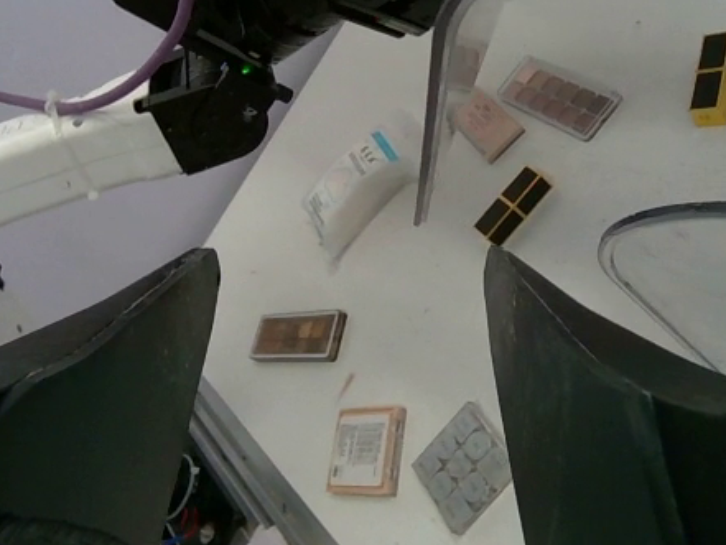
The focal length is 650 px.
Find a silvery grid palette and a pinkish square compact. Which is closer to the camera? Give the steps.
Silvery grid palette: at (465, 466), depth ≈ 48.2 cm
Pinkish square compact: at (366, 448), depth ≈ 54.8 cm
Comparison: 48.2 < 54.8
Closer to the camera: silvery grid palette
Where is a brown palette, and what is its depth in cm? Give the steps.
Pixel: (300, 336)
Edge pixels: (298, 313), (298, 361)
Span in pixels = 361 - 313 = 48 px
True span ≈ 5.3 cm
Depth = focal length × true span / span in pixels = 650 × 5.3 / 48 = 71.8 cm
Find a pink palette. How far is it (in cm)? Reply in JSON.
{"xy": [558, 96], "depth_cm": 60.9}
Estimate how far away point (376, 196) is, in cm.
70.8
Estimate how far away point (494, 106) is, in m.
0.66
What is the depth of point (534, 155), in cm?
60.1
